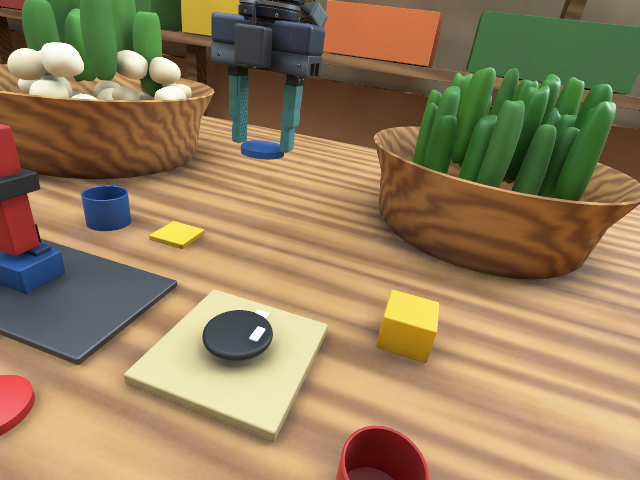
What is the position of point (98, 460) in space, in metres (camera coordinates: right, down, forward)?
(-0.145, 0.144, 0.251)

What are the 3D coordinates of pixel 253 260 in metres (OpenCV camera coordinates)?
(-0.086, 0.026, 0.493)

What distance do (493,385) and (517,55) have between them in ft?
5.179

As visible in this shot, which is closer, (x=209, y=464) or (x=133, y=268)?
(x=209, y=464)

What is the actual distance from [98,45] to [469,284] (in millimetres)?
703

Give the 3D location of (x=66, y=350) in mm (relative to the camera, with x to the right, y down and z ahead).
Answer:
(-210, 92, 318)

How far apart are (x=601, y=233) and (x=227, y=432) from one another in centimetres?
53.0

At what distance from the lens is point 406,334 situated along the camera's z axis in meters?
0.357

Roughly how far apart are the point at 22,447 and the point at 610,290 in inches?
26.31

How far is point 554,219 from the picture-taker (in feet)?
1.508

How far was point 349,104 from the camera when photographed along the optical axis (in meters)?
2.153

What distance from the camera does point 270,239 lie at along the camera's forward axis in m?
0.549

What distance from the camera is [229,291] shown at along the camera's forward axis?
42.9 cm

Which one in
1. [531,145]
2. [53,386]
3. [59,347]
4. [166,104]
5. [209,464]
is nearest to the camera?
[209,464]

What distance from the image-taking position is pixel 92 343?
328 mm

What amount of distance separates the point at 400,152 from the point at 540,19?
118.9cm

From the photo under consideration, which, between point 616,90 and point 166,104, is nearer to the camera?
point 166,104

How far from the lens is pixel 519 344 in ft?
1.334

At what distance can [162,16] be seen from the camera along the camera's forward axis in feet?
6.520

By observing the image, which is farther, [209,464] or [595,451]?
[595,451]

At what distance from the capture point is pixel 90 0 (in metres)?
0.617

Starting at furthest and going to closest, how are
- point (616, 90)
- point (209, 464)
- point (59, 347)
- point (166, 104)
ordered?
1. point (616, 90)
2. point (166, 104)
3. point (59, 347)
4. point (209, 464)

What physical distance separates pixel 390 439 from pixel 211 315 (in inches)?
7.98
